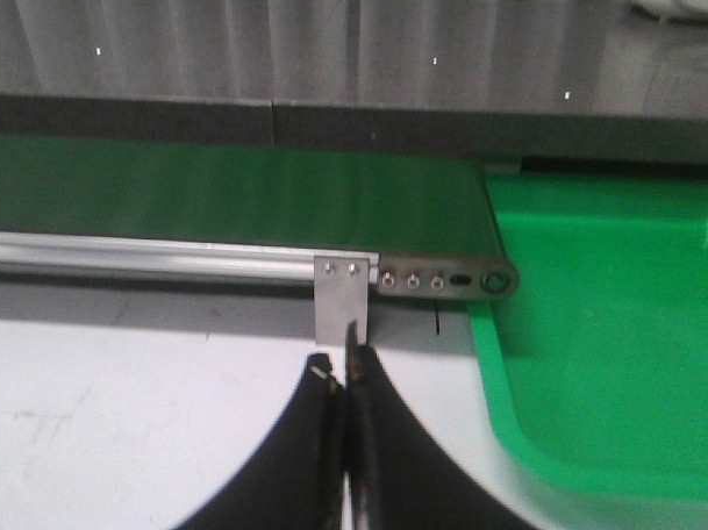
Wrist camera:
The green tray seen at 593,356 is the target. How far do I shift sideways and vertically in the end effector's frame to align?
Shift 16.0 centimeters to the right and 12.7 centimeters down.
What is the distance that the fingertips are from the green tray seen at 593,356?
It measures 29.9 centimeters.
